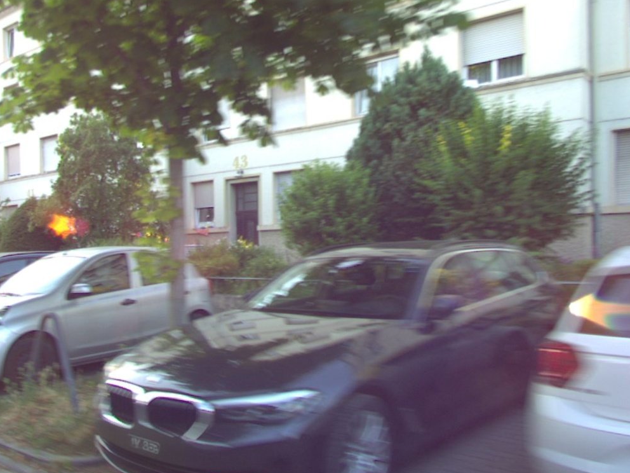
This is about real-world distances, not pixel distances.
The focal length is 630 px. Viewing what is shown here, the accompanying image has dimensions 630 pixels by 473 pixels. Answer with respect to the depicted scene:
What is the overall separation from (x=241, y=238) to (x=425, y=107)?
10.9 m

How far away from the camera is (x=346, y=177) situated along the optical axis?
12095mm

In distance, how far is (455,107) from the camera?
12.6 m

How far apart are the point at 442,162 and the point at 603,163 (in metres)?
5.32

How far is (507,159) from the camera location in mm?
11007

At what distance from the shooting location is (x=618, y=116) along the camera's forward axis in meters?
15.1

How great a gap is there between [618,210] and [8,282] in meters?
13.0

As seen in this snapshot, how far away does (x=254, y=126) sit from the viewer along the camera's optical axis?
6.88m

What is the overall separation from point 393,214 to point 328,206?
1356 mm

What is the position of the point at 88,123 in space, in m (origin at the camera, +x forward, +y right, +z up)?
(19.74, -7.25, 3.52)

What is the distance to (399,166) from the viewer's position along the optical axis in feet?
40.8

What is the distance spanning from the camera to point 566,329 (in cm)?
338

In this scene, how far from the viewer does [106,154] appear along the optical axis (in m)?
19.0

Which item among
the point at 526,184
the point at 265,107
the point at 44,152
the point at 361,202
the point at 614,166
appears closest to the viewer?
the point at 265,107

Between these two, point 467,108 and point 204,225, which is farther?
point 204,225

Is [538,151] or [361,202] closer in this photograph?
[538,151]

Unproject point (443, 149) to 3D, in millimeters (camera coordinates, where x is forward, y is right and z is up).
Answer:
(11475, 2241, 1485)

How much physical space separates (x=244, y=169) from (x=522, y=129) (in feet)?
39.2

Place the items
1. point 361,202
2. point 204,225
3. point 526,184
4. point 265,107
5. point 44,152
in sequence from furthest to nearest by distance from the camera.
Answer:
point 44,152, point 204,225, point 361,202, point 526,184, point 265,107

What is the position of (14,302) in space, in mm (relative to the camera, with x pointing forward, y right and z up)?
(6645, -3288, -703)

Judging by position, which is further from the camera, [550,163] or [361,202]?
[361,202]

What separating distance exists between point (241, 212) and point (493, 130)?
12464mm

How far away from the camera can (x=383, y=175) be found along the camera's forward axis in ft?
41.1
